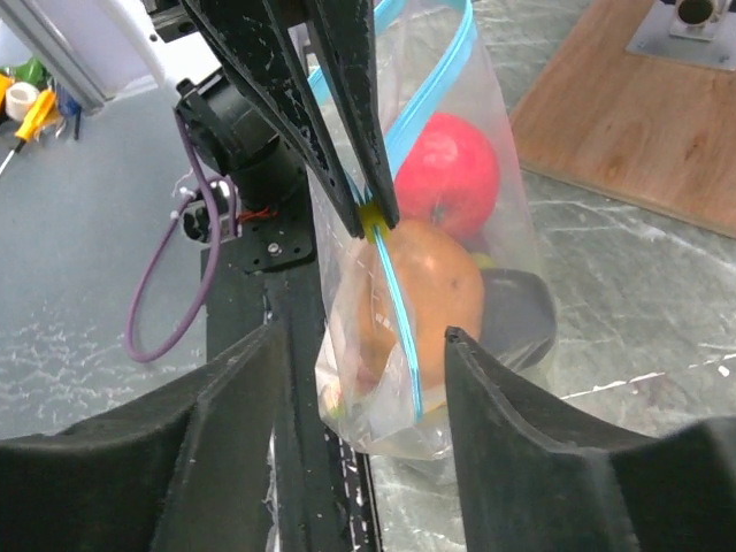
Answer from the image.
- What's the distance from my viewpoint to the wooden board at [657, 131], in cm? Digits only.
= 44.0
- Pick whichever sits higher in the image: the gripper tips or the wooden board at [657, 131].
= the wooden board at [657, 131]
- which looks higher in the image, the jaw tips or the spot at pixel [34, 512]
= the jaw tips
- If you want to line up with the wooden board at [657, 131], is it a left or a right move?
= right
